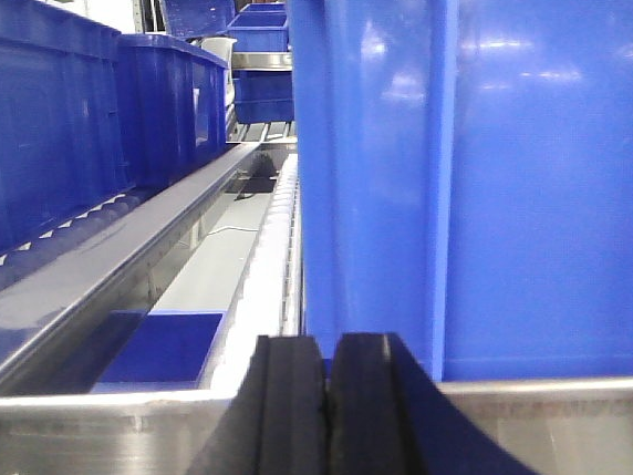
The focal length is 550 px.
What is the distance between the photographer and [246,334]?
258mm

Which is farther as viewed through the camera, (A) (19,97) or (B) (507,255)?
(A) (19,97)

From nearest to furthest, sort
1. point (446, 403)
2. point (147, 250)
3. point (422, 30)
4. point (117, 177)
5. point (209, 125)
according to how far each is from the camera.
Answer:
point (446, 403) < point (422, 30) < point (147, 250) < point (117, 177) < point (209, 125)

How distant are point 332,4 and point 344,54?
0.015 metres

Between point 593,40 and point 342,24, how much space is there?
7.3 centimetres

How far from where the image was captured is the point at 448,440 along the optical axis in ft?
0.255

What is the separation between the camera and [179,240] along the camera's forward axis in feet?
1.524

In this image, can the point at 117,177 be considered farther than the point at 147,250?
Yes

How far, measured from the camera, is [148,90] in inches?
24.27

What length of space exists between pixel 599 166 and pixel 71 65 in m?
0.422

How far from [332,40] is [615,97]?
0.285 ft

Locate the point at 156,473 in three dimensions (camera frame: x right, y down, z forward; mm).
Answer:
(-56, 83, 196)

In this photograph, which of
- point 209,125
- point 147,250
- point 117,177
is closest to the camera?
point 147,250

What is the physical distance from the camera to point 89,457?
0.637 ft

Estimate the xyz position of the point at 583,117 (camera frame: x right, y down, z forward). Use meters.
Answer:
(0.081, -0.036, 0.165)

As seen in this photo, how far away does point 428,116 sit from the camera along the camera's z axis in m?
0.167

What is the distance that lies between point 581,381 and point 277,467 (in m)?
0.155

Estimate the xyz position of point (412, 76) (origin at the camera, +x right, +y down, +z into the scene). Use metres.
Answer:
(0.029, -0.048, 0.164)

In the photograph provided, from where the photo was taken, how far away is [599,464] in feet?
0.669

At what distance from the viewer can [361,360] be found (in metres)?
0.101

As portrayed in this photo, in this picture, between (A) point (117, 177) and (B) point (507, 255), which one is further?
(A) point (117, 177)

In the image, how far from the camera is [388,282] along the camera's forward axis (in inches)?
7.37
